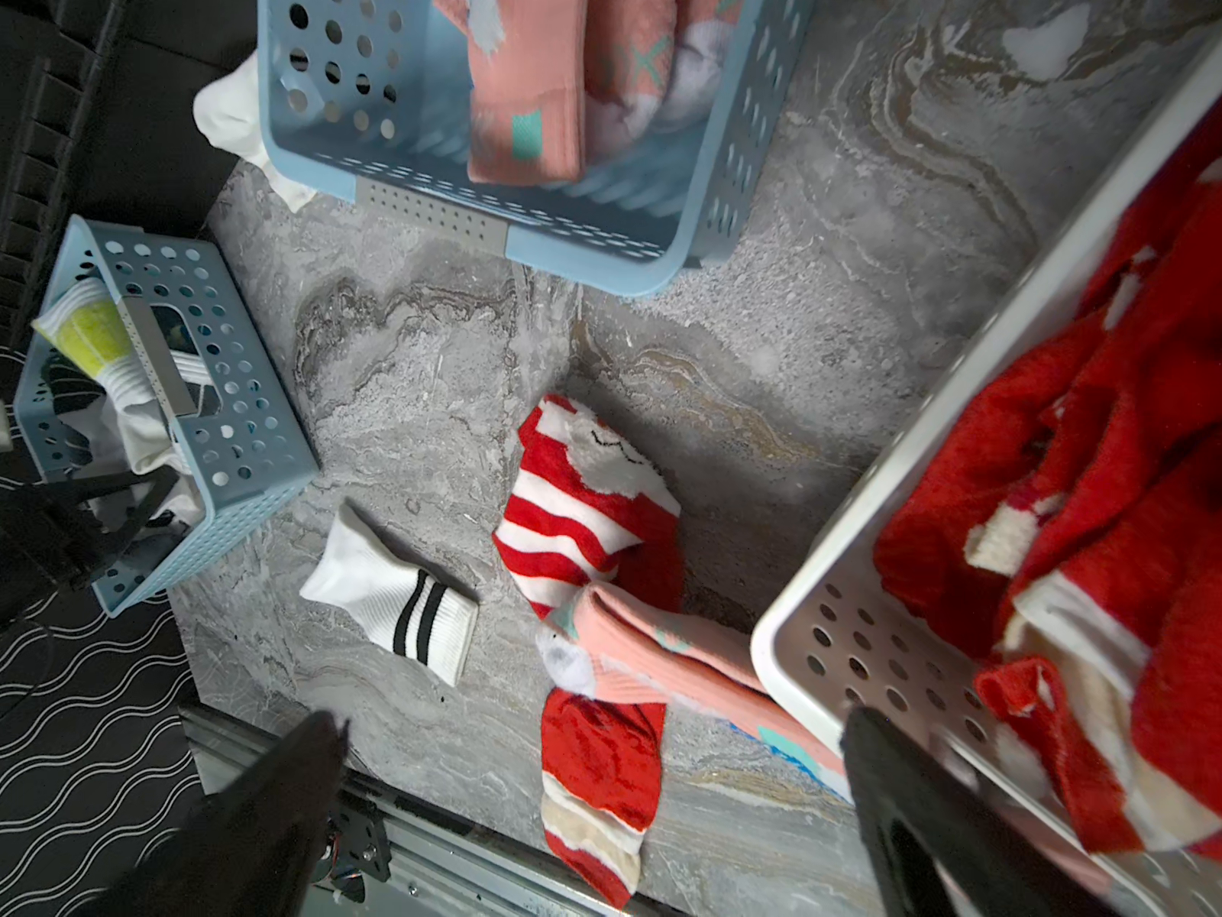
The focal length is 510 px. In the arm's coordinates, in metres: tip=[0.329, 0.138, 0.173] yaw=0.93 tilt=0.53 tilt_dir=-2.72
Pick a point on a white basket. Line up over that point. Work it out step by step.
White basket: pixel (838, 644)
Spot straight below the gripper: (767, 494)
Gap right in the image ≈ 0.037 m
Gap up in the image ≈ -0.034 m
Image right, in the arm's axes = (cos(yaw), sin(yaw)) = (cos(0.93), sin(0.93)) = (0.598, 0.802)
Image up, in the arm's axes = (-sin(yaw), cos(yaw)) = (-0.802, 0.598)
Move = gap right × image right + gap up × image up = 0.037 × (0.598, 0.802) + (-0.034) × (-0.802, 0.598) = (0.049, 0.009) m
New position = tip + move = (0.329, 0.138) + (0.049, 0.009) = (0.378, 0.147) m
Distance to move = √(0.049² + 0.009²) = 0.050 m
Lined up to begin with (within 0.02 m)? 0.050 ≥ 0.02, so no
